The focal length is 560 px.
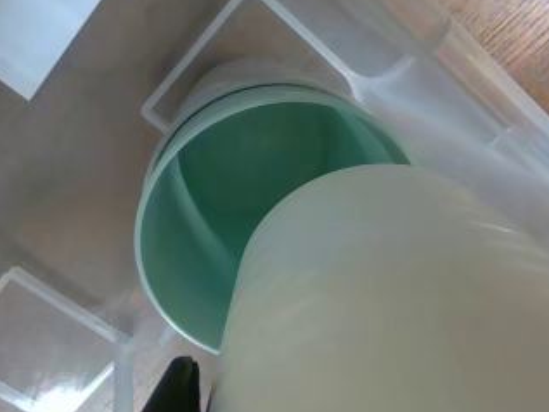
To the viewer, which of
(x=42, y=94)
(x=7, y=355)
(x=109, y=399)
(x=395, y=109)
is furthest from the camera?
(x=109, y=399)

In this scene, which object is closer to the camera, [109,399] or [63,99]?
[63,99]

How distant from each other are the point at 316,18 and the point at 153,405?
194mm

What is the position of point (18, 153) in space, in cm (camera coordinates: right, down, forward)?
(-11.5, -2.4, 24.1)

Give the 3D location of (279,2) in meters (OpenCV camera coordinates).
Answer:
(0.002, -0.084, 0.230)

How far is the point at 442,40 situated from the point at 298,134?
0.074 metres

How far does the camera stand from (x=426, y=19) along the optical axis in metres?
0.241

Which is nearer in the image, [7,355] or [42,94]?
[42,94]

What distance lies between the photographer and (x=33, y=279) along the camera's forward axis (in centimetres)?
26.9

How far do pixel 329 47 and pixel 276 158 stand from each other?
52 mm

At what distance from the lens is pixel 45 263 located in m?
0.266

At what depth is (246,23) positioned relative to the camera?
0.231 metres

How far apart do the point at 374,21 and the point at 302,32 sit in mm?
31

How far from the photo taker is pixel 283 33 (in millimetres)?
235

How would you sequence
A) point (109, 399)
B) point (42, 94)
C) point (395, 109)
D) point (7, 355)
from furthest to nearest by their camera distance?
point (109, 399) > point (7, 355) > point (395, 109) > point (42, 94)

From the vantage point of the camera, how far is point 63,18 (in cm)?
21.7

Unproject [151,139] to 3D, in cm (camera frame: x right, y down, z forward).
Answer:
(-5.5, -3.0, 24.7)

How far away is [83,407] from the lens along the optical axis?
0.307 metres

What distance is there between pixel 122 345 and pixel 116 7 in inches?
6.72

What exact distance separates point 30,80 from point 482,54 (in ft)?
0.635

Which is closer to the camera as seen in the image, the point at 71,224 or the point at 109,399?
the point at 71,224

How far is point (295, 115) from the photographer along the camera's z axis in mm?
234

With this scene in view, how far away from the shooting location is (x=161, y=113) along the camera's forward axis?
0.794 feet
